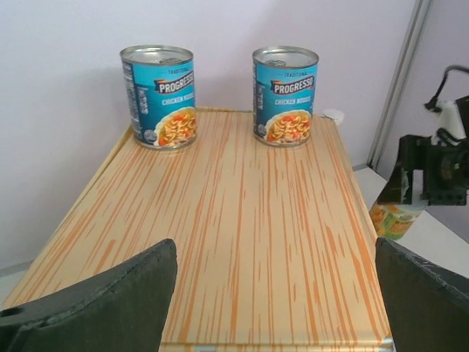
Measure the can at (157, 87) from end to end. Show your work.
True size ~ 13.2 cm
Edges: (155, 45), (161, 148)
Size in the image = sqrt((161 - 155)**2 + (148 - 45)**2) = 103 px
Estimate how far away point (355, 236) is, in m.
0.334
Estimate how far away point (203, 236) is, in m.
0.322
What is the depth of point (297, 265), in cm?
29.9
